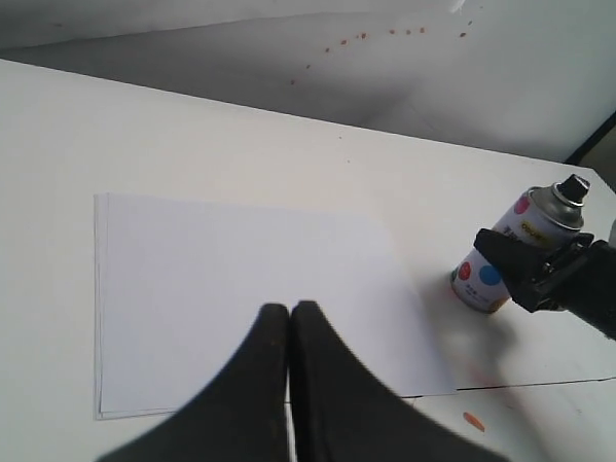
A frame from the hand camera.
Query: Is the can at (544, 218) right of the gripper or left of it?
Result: Right, I think.
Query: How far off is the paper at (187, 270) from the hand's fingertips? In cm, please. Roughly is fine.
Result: approx 33 centimetres
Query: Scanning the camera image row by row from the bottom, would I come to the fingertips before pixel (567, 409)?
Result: No.
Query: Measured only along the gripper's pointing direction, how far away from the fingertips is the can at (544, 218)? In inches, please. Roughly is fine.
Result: The can at (544, 218) is 13 inches ahead.
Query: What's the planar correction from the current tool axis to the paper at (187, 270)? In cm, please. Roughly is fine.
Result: Move the gripper 9 centimetres left and 12 centimetres down.
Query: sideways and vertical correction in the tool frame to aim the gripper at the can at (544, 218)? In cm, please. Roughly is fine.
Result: Aligning the claw with the can at (544, 218) in the gripper's own frame takes 23 centimetres right and 8 centimetres down.
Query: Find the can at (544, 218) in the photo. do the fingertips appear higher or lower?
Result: In the photo, the fingertips appear lower than the can at (544, 218).
